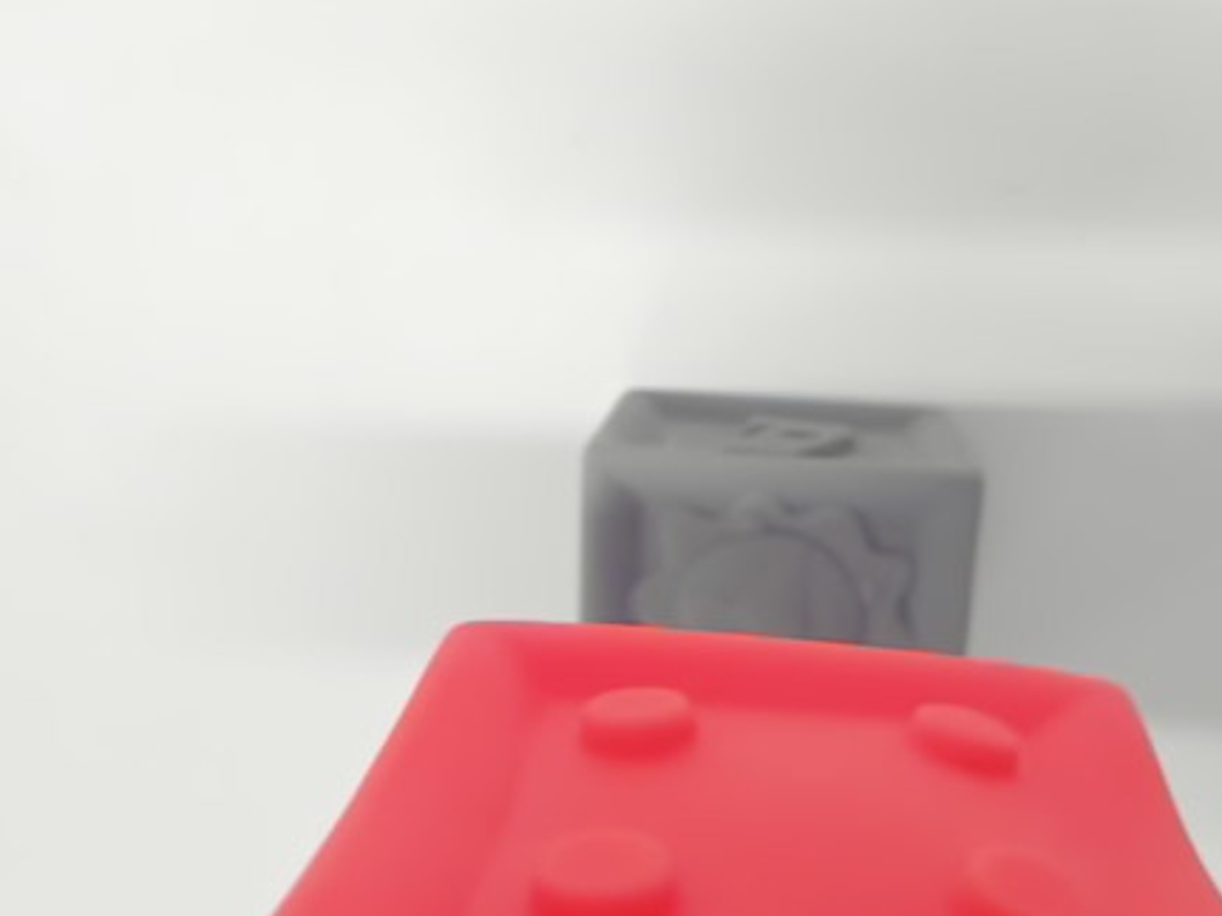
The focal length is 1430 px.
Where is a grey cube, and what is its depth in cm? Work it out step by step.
Pixel: (783, 517)
Edges: (584, 498), (974, 533)
Span in pixels = √((974 - 584)² + (533 - 498)²) = 392 px
Physical span ≈ 5.3 cm
Depth = focal length · physical span / span in pixels = 1430 · 5.3 / 392 = 19.3 cm
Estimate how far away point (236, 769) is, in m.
0.258
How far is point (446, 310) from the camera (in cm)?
23.4
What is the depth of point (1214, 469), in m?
0.241
